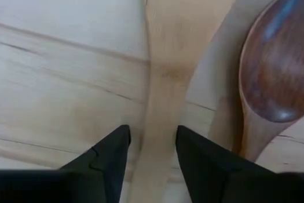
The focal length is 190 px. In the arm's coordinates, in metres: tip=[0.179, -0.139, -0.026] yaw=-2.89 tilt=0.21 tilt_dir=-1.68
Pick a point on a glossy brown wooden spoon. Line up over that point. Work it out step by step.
Glossy brown wooden spoon: pixel (278, 71)
Going straight down, the gripper lands at: (152, 132)
Offset right in the image ≈ 0.056 m
Offset up in the image ≈ 0.036 m
Image right, in the arm's axes = (cos(yaw), sin(yaw)) = (cos(-2.89), sin(-2.89)) = (-0.969, -0.249)
Image up, in the arm's axes = (-sin(yaw), cos(yaw)) = (0.249, -0.969)
Move = offset right × image right + offset up × image up = 0.056 × (-0.969, -0.249) + 0.036 × (0.249, -0.969) = (-0.045, -0.049) m
Goal = tip + move = (0.179, -0.139) + (-0.045, -0.049) = (0.134, -0.188) m
Length of the move = √((-0.045)² + (-0.049)²) = 0.067 m
Lined up to begin with (within 0.02 m)? 0.067 ≥ 0.02, so no
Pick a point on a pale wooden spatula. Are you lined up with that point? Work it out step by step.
Pale wooden spatula: pixel (165, 87)
Going straight down, the gripper lands at: (152, 132)
Offset right in the image ≈ 0.005 m
Offset up in the image ≈ 0.028 m
Image right, in the arm's axes = (cos(yaw), sin(yaw)) = (cos(-2.89), sin(-2.89)) = (-0.969, -0.249)
Image up, in the arm's axes = (-sin(yaw), cos(yaw)) = (0.249, -0.969)
Move = offset right × image right + offset up × image up = 0.005 × (-0.969, -0.249) + 0.028 × (0.249, -0.969) = (0.002, -0.028) m
Goal = tip + move = (0.179, -0.139) + (0.002, -0.028) = (0.181, -0.167) m
Length of the move = √(0.002² + (-0.028)²) = 0.028 m
Lined up (within 0.02 m)? 0.028 ≥ 0.02, so no
